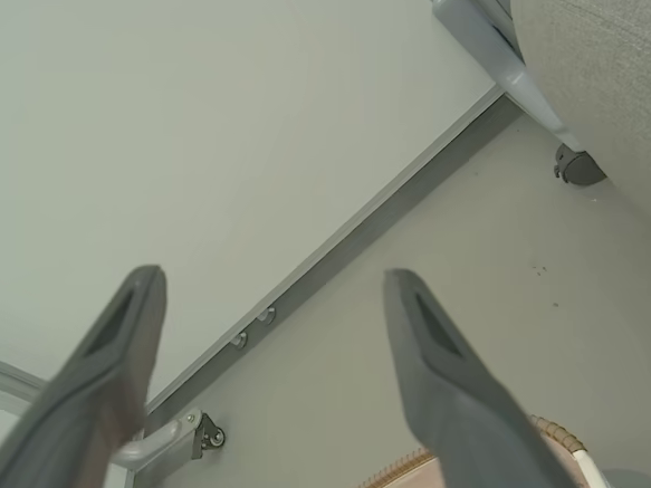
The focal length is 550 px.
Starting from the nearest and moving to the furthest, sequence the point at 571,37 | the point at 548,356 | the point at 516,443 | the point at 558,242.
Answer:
the point at 516,443 → the point at 571,37 → the point at 548,356 → the point at 558,242

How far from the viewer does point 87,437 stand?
7.3 centimetres

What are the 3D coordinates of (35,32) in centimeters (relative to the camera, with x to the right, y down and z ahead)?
(-37.4, -27.4, 66.0)

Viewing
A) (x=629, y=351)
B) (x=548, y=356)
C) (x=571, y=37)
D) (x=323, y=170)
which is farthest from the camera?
(x=323, y=170)

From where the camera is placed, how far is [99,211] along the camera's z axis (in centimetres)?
82.6

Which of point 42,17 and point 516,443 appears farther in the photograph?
point 42,17

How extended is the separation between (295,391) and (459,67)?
556mm

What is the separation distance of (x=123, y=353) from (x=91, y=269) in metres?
0.882

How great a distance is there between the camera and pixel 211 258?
912 mm

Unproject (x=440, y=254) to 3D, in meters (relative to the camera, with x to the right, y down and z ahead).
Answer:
(0.164, 0.015, 0.827)

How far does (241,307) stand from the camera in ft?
3.232

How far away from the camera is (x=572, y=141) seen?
26.35 inches

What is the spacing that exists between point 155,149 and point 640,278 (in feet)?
2.034

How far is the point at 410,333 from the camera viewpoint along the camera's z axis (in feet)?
0.313

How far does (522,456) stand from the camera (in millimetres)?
73

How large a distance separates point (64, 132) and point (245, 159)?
0.869 ft

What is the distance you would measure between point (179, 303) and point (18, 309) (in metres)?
0.287

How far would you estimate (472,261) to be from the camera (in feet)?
2.534

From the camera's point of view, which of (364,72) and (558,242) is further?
(364,72)

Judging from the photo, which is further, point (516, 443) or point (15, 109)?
point (15, 109)

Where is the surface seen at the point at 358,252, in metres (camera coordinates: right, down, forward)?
(0.056, 0.016, 0.975)

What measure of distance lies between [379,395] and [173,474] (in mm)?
521

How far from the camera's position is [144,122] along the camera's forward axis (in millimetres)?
756
